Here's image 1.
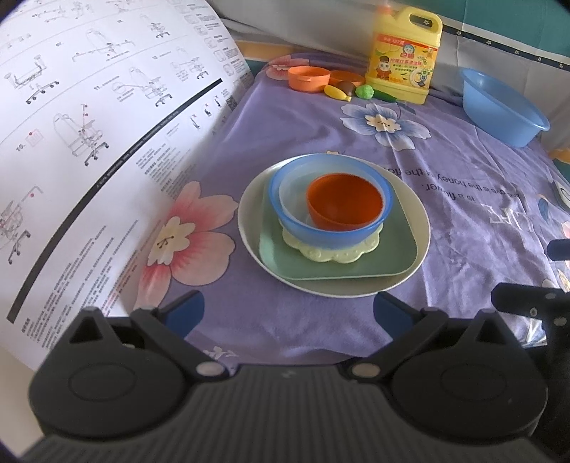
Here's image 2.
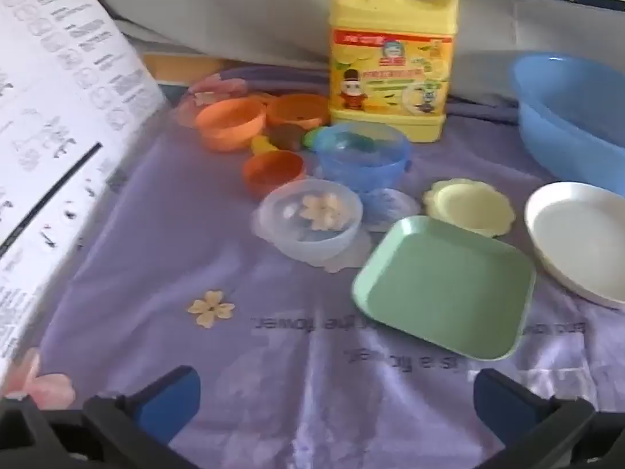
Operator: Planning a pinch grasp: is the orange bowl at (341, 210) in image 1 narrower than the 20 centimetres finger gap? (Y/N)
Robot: Y
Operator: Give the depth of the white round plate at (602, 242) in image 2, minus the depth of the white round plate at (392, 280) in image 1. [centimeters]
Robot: 20.0
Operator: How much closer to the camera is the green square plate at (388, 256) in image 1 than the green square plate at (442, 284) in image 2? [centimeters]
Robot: 14.5
